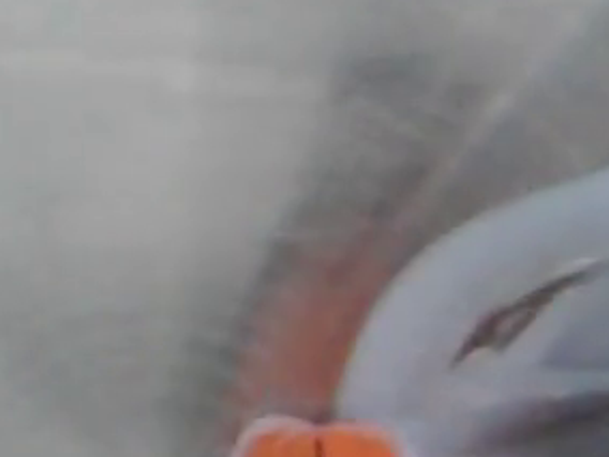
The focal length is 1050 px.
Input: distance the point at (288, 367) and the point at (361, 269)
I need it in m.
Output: They're about 0.013 m apart.
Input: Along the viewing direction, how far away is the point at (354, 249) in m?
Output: Looks like 0.101 m.
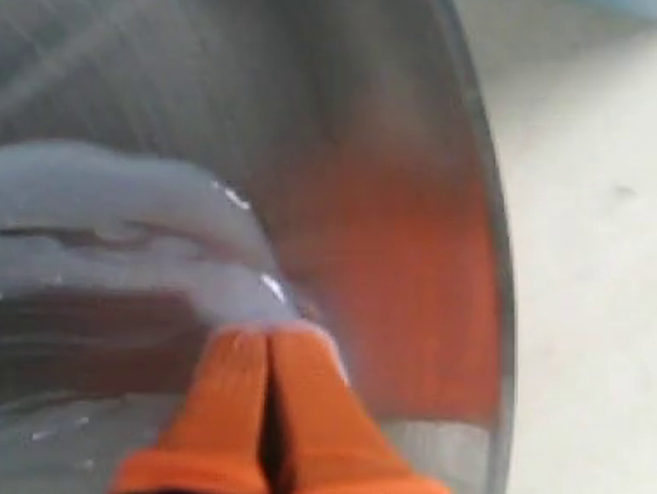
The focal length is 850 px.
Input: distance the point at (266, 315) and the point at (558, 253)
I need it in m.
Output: They're about 0.047 m apart.
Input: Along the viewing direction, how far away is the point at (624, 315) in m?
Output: Looks like 0.143 m.
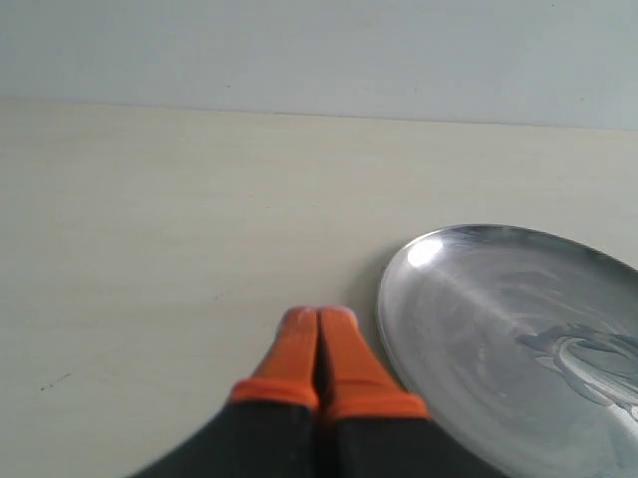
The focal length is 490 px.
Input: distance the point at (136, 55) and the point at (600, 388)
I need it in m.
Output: They're about 0.576 m apart.
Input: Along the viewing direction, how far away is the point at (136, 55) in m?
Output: Looks like 0.596 m.
